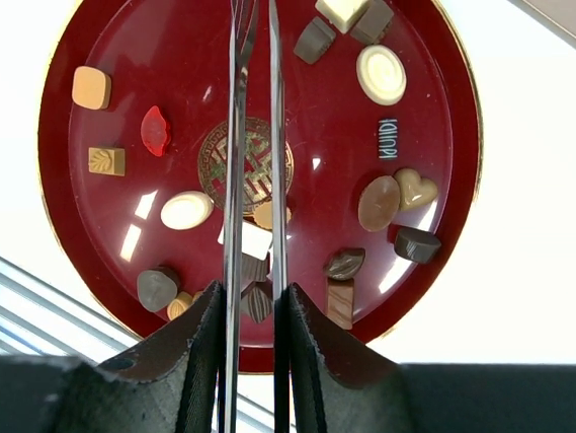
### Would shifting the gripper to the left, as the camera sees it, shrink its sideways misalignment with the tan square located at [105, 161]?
yes

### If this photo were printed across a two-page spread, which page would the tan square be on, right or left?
left

